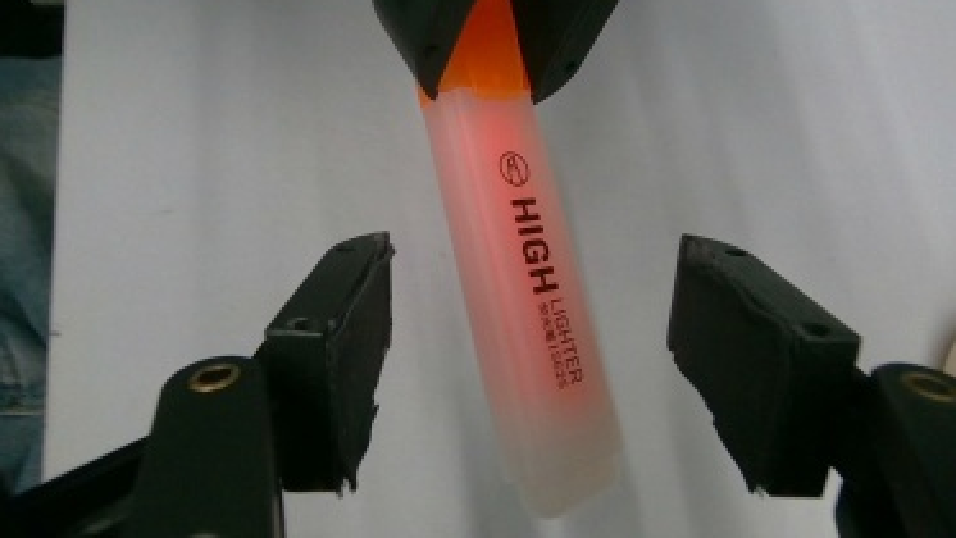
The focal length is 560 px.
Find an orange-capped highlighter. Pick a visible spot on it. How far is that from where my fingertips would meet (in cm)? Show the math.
Where the fingertips would meet: pixel (520, 263), depth ≈ 11.2 cm
Orange-capped highlighter: pixel (557, 429), depth ≈ 10.0 cm
Forward = object depth - fingertip depth = 10.0 - 11.2 = -1.2 cm
Right of the fingertips ≈ 0.6 cm
Down from the fingertips ≈ 2.9 cm
Straight-line distance = sqrt(forward^2 + right^2 + down^2) = sqrt((-1.2)^2 + 0.6^2 + 2.9^2) = 3.2 cm
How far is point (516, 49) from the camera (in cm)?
11.4
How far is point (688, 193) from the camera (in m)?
0.203
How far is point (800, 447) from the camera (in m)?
0.071
